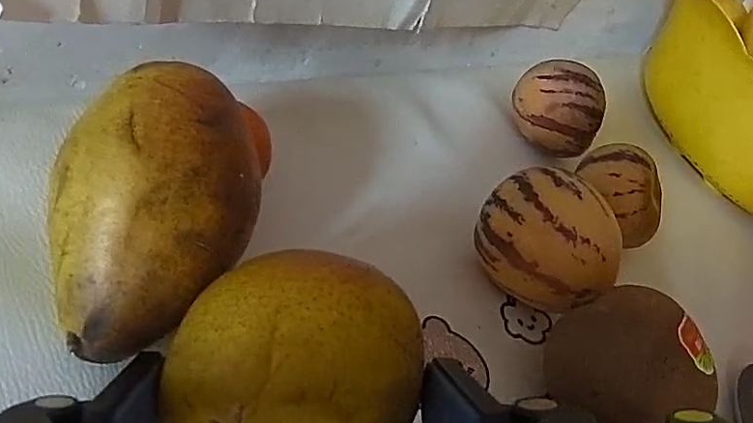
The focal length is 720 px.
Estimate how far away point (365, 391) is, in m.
0.12
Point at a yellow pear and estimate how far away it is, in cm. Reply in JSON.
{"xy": [290, 381], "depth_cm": 12.2}
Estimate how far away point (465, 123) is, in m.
0.33
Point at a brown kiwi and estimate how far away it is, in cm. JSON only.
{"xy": [628, 355], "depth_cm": 19.2}
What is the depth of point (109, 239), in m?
0.15
